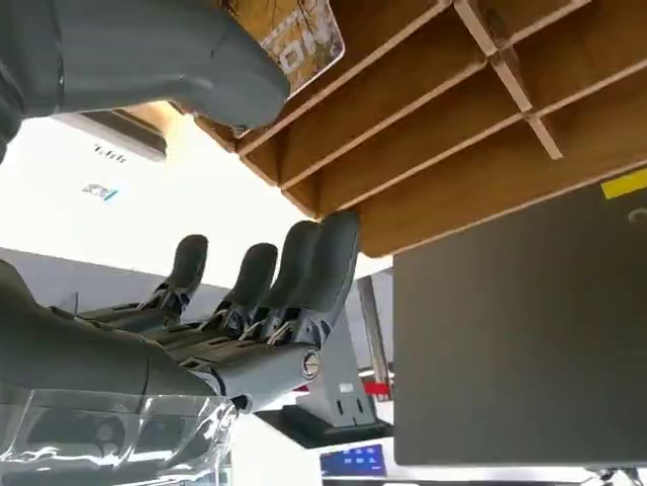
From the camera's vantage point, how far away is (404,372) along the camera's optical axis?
0.28m

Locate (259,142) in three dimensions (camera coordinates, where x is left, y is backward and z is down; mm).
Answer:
(27, -183, -42)

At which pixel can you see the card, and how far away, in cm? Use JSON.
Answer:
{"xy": [300, 41], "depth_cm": 14.1}

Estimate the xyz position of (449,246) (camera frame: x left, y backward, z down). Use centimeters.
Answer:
(-8.1, -29.3, 0.2)

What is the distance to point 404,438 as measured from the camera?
10.40 inches

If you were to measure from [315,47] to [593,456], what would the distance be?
8.57 inches

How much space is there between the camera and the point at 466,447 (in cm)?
24.4

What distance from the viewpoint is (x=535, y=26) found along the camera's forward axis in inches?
5.70

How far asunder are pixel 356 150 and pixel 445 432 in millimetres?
166

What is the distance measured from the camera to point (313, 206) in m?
0.21

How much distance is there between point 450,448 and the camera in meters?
0.25

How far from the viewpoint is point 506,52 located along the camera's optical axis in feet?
0.52

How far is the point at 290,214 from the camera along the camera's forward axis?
1.559 feet
